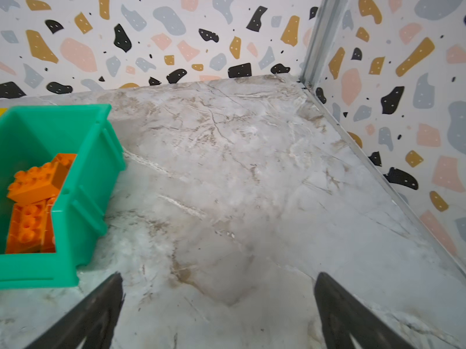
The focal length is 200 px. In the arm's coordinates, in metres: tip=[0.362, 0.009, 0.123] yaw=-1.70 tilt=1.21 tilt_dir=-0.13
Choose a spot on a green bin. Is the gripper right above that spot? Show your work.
Green bin: pixel (32, 133)
Going straight down, the gripper lands at: (220, 321)
Gap right in the image ≈ -0.239 m
Gap up in the image ≈ 0.175 m
Image right, in the arm's axes = (cos(yaw), sin(yaw)) = (cos(-1.70), sin(-1.70)) = (-0.129, -0.992)
Image up, in the arm's axes = (-sin(yaw), cos(yaw)) = (0.992, -0.129)
Move = gap right × image right + gap up × image up = -0.239 × (-0.129, -0.992) + 0.175 × (0.992, -0.129) = (0.204, 0.215) m
New position = tip + move = (0.362, 0.009) + (0.204, 0.215) = (0.566, 0.224) m
Distance to move = √(0.204² + 0.215²) = 0.296 m
Lined up (within 0.02 m)? 0.296 ≥ 0.02, so no
